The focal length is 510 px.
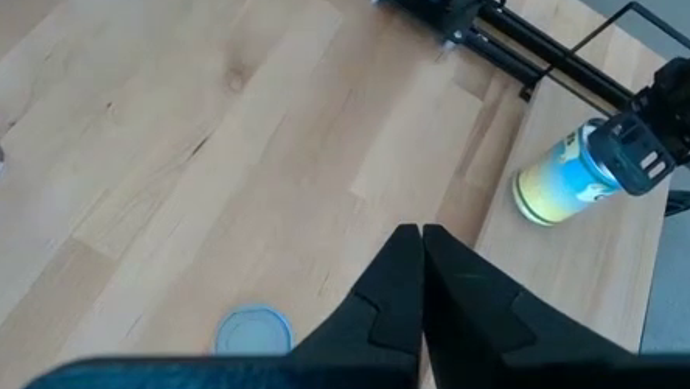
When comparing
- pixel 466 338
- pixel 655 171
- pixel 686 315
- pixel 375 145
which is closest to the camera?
pixel 466 338

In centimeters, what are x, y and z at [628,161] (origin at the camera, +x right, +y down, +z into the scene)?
(21.9, -2.6, 37.7)

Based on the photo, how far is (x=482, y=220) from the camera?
1.789 ft

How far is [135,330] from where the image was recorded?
1.375 feet

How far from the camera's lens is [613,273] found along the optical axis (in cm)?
51.9

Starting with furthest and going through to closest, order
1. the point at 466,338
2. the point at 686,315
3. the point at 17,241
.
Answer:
1. the point at 686,315
2. the point at 17,241
3. the point at 466,338

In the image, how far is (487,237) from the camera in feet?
1.609

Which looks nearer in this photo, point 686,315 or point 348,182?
point 348,182

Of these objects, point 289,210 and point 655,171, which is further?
point 289,210

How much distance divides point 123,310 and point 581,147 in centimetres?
40.3

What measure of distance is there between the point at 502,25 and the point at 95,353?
1.861 ft

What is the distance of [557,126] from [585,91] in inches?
5.25

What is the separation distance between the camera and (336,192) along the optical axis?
1.659 ft

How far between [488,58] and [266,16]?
0.274 m

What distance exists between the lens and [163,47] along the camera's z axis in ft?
1.630

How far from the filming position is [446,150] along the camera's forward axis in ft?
1.833

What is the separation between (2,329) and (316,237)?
0.841ft

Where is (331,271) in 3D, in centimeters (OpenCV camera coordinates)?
(-1.2, 7.2, 48.1)

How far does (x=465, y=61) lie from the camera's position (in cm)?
60.5

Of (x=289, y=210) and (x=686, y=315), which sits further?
(x=686, y=315)

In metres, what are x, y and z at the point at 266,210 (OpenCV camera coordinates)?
(-0.073, 0.015, 0.480)

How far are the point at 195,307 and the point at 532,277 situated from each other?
315 mm

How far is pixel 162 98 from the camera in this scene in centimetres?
48.2
